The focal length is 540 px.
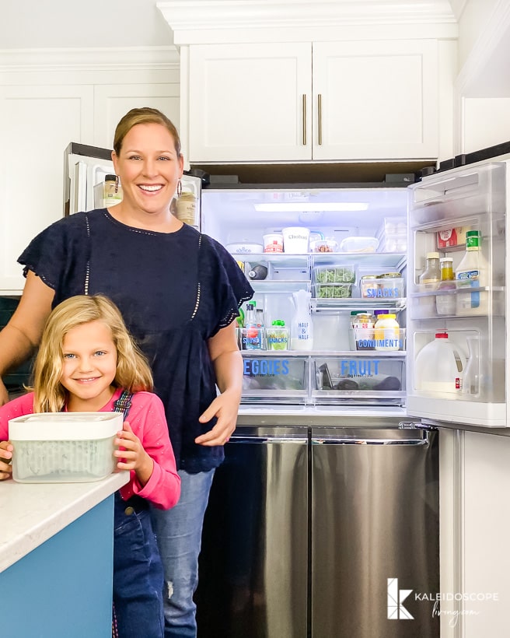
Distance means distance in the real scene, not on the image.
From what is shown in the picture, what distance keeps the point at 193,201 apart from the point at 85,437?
46.2 inches

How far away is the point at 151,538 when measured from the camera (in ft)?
3.78

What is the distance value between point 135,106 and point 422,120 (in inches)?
47.7

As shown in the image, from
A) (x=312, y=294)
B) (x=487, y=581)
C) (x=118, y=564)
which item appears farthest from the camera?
(x=312, y=294)

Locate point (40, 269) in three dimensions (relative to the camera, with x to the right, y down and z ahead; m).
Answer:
(-0.51, -0.12, 1.30)

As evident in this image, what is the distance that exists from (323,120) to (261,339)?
87cm

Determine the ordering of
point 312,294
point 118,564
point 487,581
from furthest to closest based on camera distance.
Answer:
1. point 312,294
2. point 487,581
3. point 118,564

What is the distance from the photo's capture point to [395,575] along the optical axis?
188cm

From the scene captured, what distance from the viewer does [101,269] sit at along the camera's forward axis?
1.32 m

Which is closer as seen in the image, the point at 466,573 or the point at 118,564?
the point at 118,564

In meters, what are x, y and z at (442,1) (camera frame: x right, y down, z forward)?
(0.67, -1.13, 1.94)

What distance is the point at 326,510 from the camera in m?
1.90

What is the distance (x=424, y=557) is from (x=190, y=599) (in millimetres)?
912

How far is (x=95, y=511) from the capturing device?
765mm

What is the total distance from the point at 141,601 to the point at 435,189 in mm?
1542

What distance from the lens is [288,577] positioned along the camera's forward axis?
1888mm

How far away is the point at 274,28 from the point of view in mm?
2039

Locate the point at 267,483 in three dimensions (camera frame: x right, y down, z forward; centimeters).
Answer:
(4, 58, 191)

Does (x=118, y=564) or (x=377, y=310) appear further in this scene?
(x=377, y=310)

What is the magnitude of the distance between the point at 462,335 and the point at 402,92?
36.3 inches

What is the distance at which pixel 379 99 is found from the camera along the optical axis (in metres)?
2.03

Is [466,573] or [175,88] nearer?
[466,573]

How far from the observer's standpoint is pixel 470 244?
1.77 m
